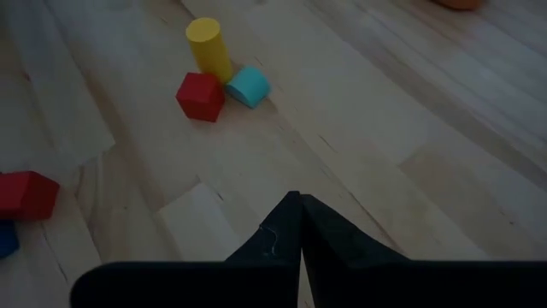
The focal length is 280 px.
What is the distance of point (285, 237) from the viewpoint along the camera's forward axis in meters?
0.069

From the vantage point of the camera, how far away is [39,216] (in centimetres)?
21.9

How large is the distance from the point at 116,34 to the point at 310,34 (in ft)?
0.736

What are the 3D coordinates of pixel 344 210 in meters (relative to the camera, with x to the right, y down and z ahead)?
(0.053, 0.043, 0.219)

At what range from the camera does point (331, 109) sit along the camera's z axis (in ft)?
0.859

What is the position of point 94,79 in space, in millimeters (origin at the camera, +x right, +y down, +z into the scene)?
(-193, -82, 291)

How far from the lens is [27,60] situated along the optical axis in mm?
307

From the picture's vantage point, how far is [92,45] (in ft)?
1.028

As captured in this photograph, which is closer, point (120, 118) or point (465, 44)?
point (120, 118)

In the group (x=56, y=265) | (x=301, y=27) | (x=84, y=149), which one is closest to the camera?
(x=56, y=265)

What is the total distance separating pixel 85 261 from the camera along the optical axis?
0.686 ft

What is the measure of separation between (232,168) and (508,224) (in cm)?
22.0

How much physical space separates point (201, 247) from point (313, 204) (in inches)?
5.76

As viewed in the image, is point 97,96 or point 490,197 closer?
point 490,197

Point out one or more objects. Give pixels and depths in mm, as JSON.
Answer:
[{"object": "yellow cylinder", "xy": [205, 44], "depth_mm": 226}]

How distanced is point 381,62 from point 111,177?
0.280 m

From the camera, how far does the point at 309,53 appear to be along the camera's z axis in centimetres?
29.5

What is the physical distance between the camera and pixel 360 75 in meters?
0.278
